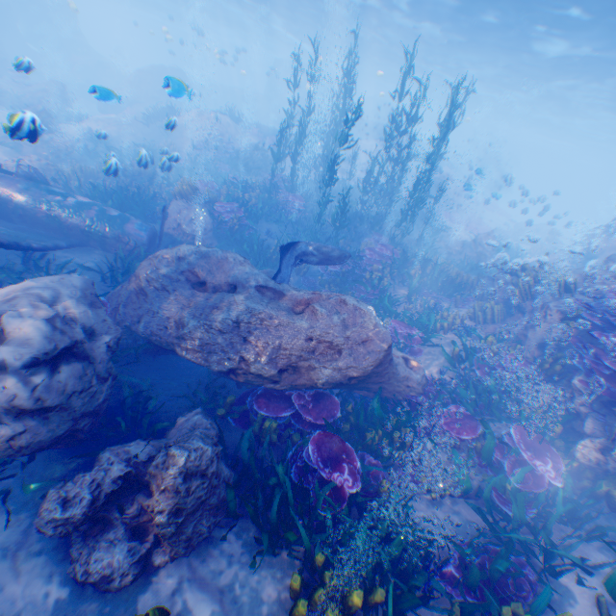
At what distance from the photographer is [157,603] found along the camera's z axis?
3652 millimetres

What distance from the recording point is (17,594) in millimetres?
3678

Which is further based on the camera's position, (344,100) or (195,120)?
(195,120)

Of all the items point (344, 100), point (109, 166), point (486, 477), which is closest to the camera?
point (486, 477)

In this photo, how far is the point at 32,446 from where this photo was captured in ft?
12.6

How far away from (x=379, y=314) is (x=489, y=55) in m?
27.7

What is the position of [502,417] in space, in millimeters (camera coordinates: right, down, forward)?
(4106, 2301, 6488)

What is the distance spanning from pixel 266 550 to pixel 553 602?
3.86m

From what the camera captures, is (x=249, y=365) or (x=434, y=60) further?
(x=434, y=60)

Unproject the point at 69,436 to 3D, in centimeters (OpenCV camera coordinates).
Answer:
(-344, 185, 445)

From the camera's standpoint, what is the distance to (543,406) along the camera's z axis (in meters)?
6.63

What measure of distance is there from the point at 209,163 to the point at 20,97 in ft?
44.9

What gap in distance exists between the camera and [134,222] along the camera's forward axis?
977cm

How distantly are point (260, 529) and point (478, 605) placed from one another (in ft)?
9.19

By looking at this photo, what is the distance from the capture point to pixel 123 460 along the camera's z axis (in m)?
4.12

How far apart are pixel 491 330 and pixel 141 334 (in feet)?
32.1

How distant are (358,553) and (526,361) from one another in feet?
19.9

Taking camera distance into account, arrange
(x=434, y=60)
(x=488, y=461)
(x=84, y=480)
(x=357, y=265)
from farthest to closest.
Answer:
1. (x=434, y=60)
2. (x=357, y=265)
3. (x=488, y=461)
4. (x=84, y=480)

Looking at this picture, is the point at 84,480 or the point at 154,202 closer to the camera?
the point at 84,480

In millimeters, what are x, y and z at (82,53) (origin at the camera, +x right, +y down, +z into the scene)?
(-25557, -28826, 34875)

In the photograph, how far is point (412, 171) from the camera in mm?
33188

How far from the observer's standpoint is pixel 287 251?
28.3 feet

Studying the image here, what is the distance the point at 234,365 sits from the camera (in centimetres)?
596
